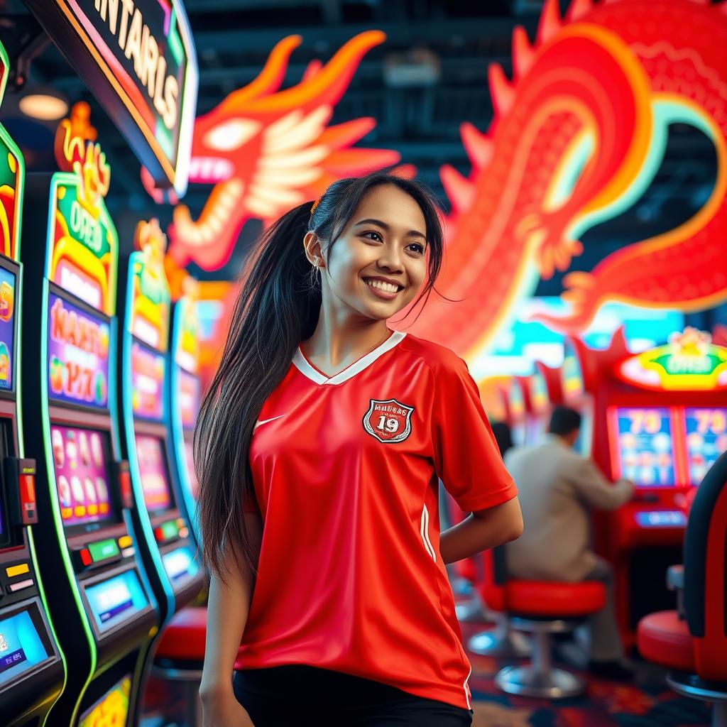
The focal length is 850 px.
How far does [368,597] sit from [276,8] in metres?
7.35

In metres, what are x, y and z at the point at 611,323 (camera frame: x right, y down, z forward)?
(3.49, -0.56, 11.94)

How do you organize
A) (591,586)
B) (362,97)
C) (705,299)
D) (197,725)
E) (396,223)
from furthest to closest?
(362,97)
(705,299)
(591,586)
(197,725)
(396,223)

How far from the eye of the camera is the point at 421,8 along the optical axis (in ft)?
24.9

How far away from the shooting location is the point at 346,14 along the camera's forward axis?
774 cm

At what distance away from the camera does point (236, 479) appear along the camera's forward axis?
129 centimetres

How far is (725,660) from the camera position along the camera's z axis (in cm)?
245

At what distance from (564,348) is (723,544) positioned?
2.72 metres

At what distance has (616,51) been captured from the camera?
470 centimetres

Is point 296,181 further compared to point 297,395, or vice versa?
point 296,181

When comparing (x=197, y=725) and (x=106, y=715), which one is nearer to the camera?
(x=106, y=715)

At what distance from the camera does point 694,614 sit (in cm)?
247

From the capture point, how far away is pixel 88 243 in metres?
2.28

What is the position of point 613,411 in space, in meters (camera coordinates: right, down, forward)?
(1.39, 0.27, 4.72)

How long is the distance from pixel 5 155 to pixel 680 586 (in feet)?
7.46

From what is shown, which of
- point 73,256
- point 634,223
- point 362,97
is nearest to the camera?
point 73,256

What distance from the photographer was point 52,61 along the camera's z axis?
8.14 meters

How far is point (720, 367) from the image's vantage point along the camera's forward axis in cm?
475

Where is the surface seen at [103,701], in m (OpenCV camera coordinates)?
(-0.66, 0.85, 2.14)

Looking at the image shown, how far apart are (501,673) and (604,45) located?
11.2 feet

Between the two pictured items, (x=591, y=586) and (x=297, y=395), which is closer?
(x=297, y=395)

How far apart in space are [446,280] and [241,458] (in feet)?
13.3

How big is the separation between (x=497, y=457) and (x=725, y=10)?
14.2 feet
